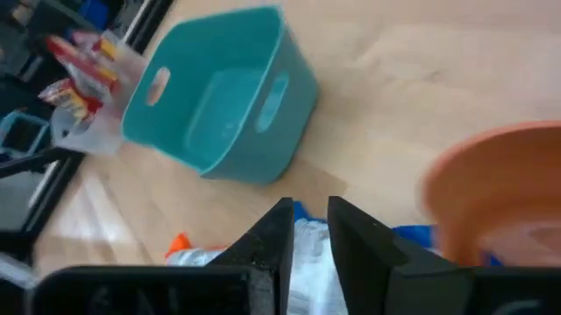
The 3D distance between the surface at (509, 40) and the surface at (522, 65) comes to 2.2 cm.
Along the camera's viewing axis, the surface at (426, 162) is 18.9 cm out.
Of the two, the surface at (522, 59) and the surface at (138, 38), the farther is the surface at (138, 38).
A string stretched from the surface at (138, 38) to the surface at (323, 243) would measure 58.2 cm.
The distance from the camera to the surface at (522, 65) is 17.5 cm.
